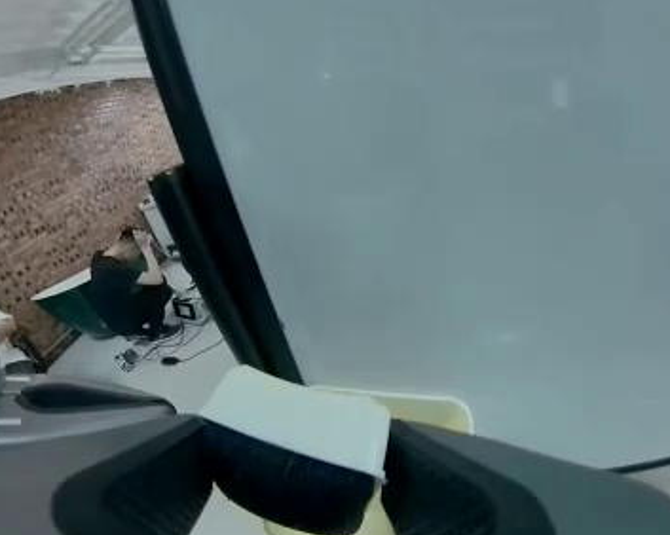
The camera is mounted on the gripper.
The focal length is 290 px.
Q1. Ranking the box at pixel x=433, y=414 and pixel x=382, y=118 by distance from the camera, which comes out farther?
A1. The box at pixel x=433, y=414 is deeper.

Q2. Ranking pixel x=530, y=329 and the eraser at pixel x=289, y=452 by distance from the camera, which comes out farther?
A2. Pixel x=530, y=329 is deeper.

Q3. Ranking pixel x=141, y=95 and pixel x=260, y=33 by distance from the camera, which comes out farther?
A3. Pixel x=141, y=95 is deeper.

